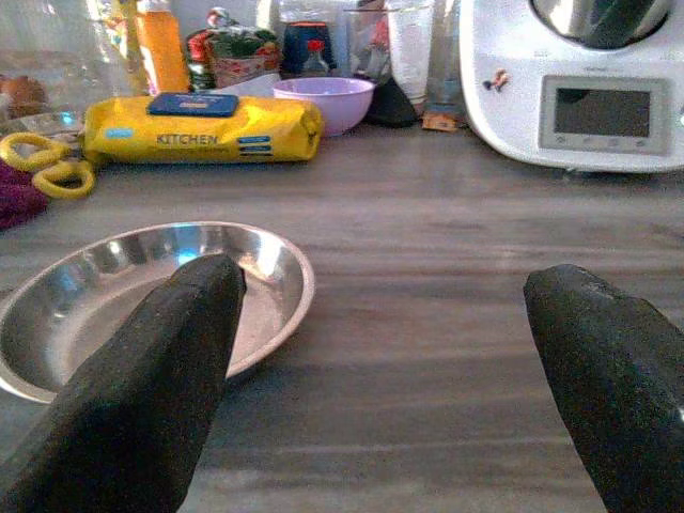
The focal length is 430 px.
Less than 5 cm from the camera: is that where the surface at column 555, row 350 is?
nope
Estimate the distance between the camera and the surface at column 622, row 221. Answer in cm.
approx. 36.1 cm
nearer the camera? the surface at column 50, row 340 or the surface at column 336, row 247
the surface at column 50, row 340
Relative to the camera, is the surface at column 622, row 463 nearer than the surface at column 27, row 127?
yep
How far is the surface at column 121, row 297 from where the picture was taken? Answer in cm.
approx. 25.2 cm
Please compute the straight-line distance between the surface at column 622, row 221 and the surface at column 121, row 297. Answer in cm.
approx. 38.4 cm
